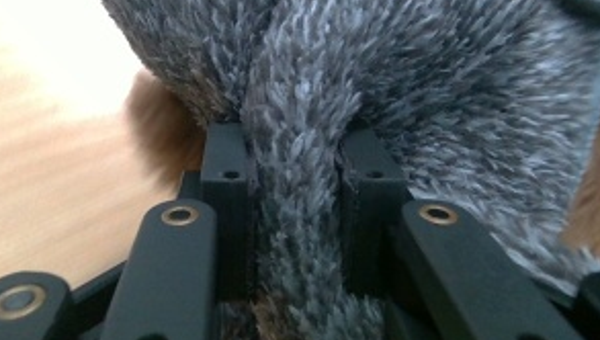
I'd like to know the distance between the point at (97, 191) and the grey fleece at pixel (314, 218). [cm] Roughly is fine. Reply in plain English.
Around 16 cm, point to point.
camera to the point at (291, 314) distance pls
[cm] Roughly is fine. Reply in plain English.
The camera is 8 cm from the point at (291, 314).
Let me know the depth of the point at (463, 95). [cm] Roughly is fine. Reply in plain English.
Estimated at 11 cm.
Camera distance of the grey fleece at pixel (314, 218) (cm)? Roughly is fine. Reply in plain English.
Roughly 8 cm.
Quick one: depth of the point at (218, 193) (cm)? Roughly is fine. Reply in plain English.
Looks like 8 cm.
in the picture how much farther away the point at (76, 234) is than the point at (328, 283)
[cm] Roughly is fine. Reply in plain English.
By about 11 cm.
